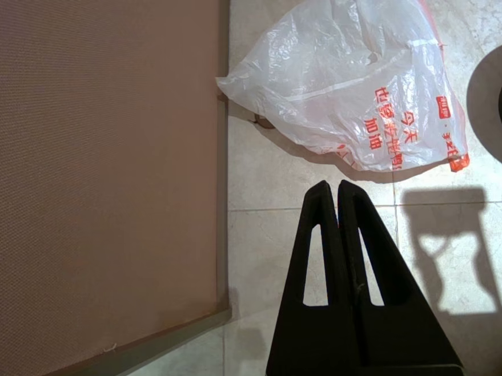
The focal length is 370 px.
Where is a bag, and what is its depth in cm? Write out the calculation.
Pixel: (340, 75)
Opposite edges: (219, 85), (449, 85)
Apparent span = 449 - 219 = 230 px
Physical span ≈ 37.7 cm
Depth = focal length × physical span / apparent span = 370 × 37.7 / 230 = 60.6 cm
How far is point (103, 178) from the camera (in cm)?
33.4
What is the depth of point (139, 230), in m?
0.386
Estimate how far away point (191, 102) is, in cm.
53.6
